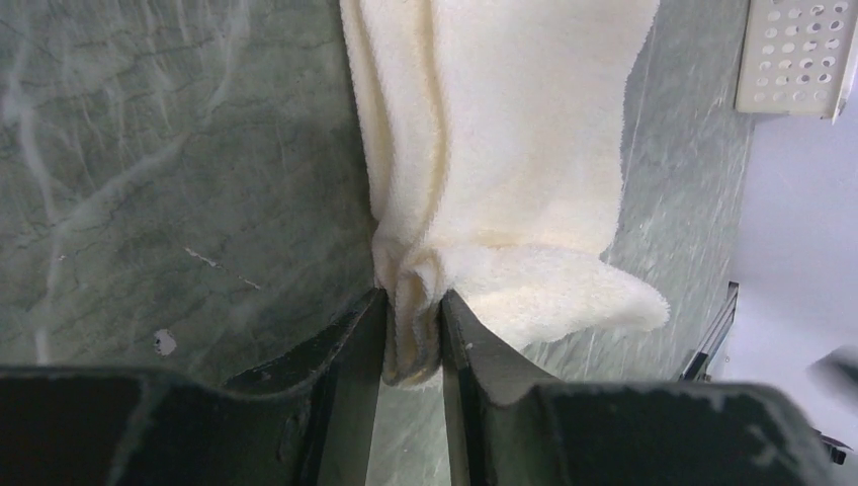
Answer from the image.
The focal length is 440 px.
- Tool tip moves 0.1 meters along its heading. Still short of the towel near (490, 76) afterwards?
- No.
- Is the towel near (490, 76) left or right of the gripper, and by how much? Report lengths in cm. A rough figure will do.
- I'd say 3 centimeters to the right.
